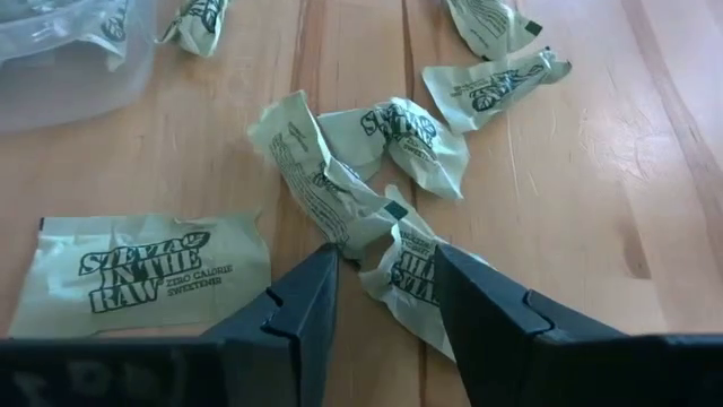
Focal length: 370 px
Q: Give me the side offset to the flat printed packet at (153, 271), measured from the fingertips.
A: Left 6.6 cm.
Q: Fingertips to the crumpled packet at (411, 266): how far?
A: 0.5 cm.
